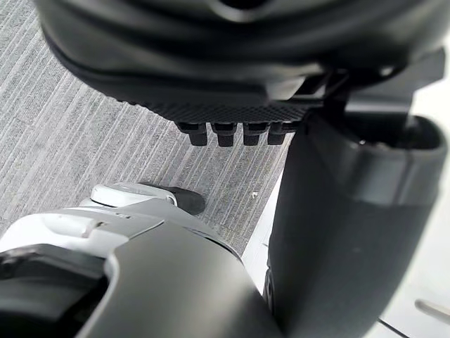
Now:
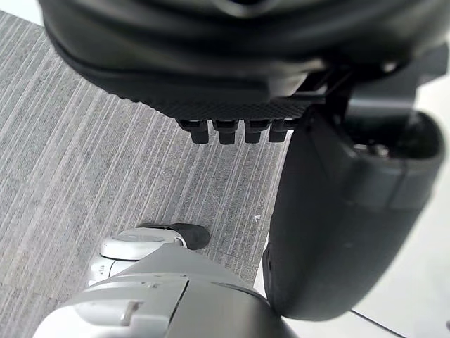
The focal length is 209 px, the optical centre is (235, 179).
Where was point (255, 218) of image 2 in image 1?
[253, 194]
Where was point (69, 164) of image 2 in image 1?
[75, 112]
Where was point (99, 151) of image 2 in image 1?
[106, 104]
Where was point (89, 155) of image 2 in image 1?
[95, 106]
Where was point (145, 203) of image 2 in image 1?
[146, 163]
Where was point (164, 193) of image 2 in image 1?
[165, 155]
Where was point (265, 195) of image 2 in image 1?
[266, 173]
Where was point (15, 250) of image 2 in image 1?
[16, 189]
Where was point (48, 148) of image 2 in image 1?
[56, 94]
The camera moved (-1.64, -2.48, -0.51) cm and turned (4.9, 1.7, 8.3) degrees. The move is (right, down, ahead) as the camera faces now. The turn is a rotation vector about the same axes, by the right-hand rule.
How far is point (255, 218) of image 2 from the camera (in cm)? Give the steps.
Match in image 1: (253, 194)
Lens distortion: small
Corrected for the turn = (253, 194) rotated by (-4.9, -1.7, -8.3) degrees = (250, 210)
Shift in y = 210 − 218 = -8 px, too small to triangulate
Depth by eye ≈ 62.9 cm
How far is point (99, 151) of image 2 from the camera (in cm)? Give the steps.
Match in image 1: (106, 104)
Lens distortion: small
Corrected for the turn = (106, 104) rotated by (-4.9, -1.7, -8.3) degrees = (92, 142)
Shift in y = 142 − 151 = -9 px, too small to triangulate
Depth by eye ≈ 57.1 cm
